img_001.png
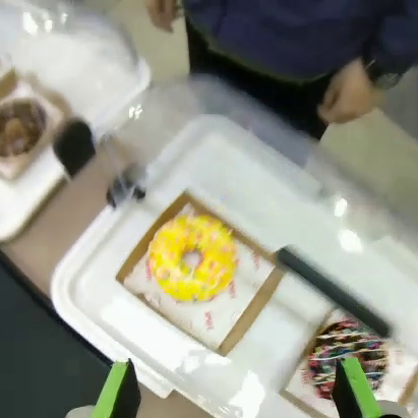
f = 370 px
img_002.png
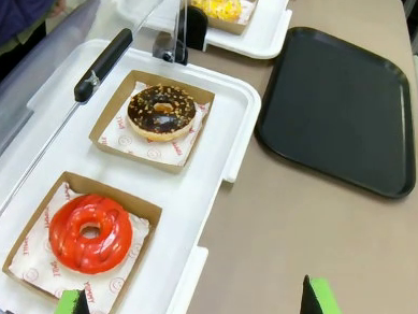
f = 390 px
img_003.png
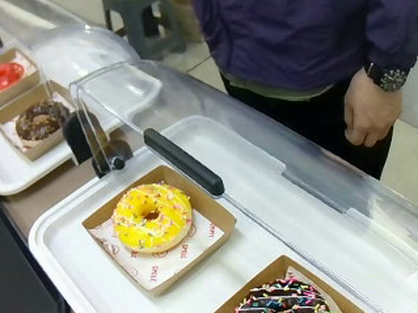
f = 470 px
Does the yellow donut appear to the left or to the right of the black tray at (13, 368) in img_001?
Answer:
right
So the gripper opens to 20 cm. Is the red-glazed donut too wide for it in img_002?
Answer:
No.
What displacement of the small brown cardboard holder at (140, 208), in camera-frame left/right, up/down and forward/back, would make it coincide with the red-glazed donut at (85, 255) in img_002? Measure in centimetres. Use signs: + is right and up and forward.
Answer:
(-5.5, -4.6, -5.0)
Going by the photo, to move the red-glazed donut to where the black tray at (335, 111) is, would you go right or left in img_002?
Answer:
right
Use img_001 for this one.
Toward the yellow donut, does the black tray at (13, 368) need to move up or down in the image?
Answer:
up
